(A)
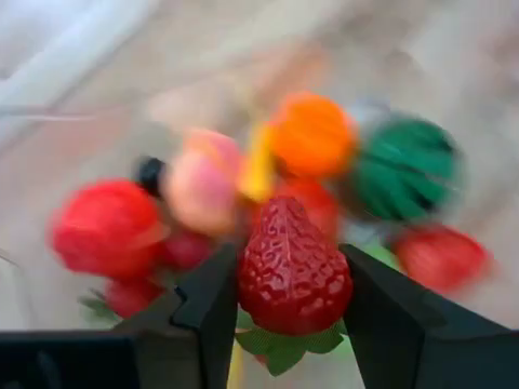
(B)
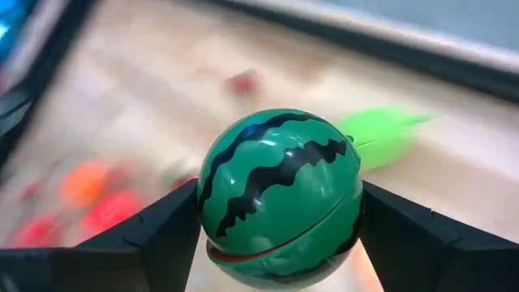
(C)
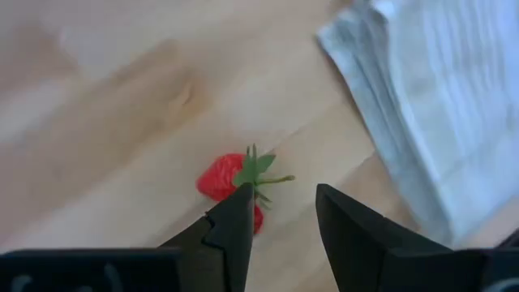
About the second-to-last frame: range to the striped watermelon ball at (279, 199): 7.3 cm
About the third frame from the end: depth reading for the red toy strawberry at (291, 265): 8.5 cm
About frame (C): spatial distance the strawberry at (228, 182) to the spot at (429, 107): 13.5 cm
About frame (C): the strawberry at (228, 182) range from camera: 15.9 cm
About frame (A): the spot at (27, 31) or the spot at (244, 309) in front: the spot at (244, 309)
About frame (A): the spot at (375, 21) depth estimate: 25.9 cm
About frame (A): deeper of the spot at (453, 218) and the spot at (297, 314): the spot at (453, 218)
